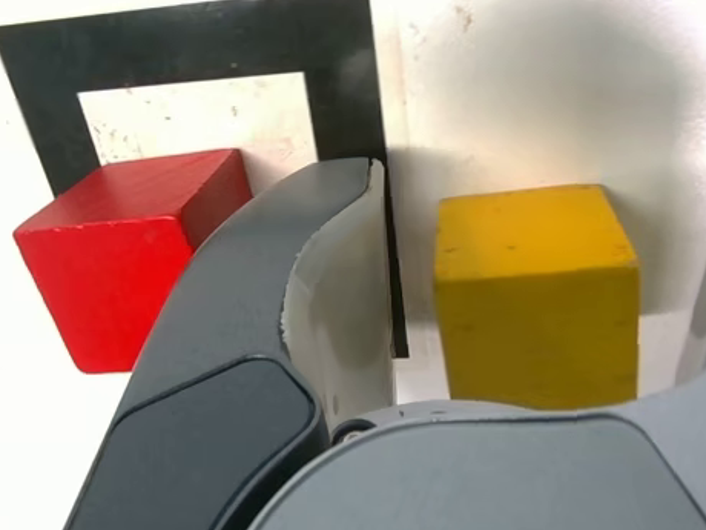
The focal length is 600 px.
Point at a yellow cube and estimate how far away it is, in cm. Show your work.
Position in the image: (536, 295)
Opposite edges: (435, 297), (639, 297)
Size in pixels = 639 − 435 = 204 px
Real size ≈ 4.0 cm
Depth = focal length × real size ÷ size in pixels = 600 × 4.0 ÷ 204 = 11.8 cm
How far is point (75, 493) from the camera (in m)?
0.234
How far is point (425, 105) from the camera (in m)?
0.145
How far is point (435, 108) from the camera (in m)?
0.145
